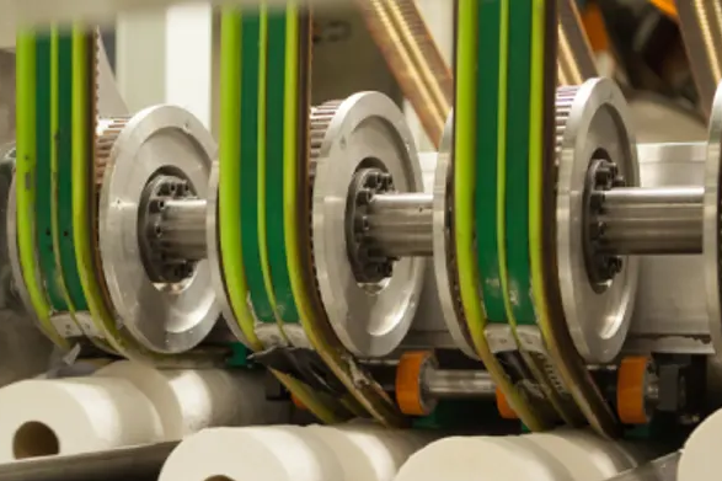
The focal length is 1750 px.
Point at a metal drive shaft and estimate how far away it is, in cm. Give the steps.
Position in the image: (648, 220)
Endpoints: (595, 220), (701, 220)
Size in pixels = 701 − 595 = 106 px
Actual size ≈ 6.8 cm
Depth = focal length × actual size ÷ size in pixels = 1750 × 6.8 ÷ 106 = 112.3 cm
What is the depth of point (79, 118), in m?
1.280
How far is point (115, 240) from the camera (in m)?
1.268
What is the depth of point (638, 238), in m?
1.131
